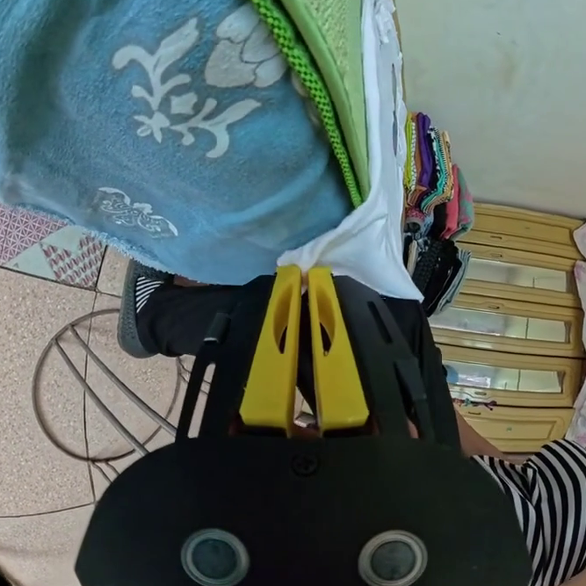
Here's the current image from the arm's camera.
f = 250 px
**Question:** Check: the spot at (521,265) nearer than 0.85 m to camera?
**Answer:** no

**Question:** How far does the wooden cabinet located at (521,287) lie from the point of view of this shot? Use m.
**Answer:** 1.36

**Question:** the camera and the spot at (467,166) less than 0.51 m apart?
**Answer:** no

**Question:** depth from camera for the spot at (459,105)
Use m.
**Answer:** 0.83

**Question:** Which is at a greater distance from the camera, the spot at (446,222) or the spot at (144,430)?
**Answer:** spot at (446,222)

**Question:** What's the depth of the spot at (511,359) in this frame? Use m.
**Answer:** 1.34

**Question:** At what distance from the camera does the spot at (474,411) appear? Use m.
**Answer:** 1.39

